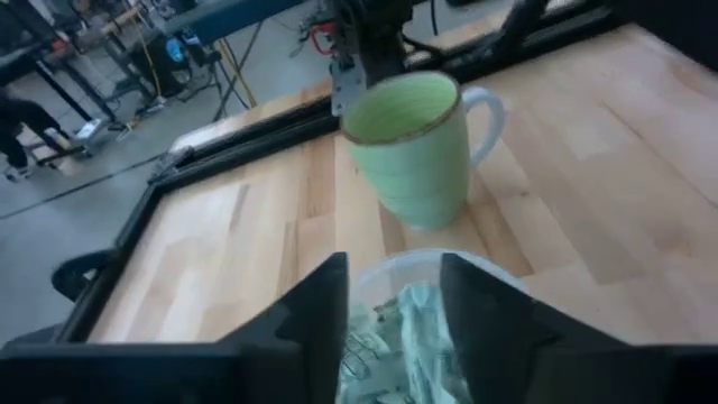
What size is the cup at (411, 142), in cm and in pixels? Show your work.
Physical size ≈ 10.1 cm
Opposite edges: (381, 202), (447, 76)
Apparent size = √((447 − 381)² + (202 − 76)²) = 142 px
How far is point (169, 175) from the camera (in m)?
0.52
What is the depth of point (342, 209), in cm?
36.1
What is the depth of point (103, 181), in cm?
278.6
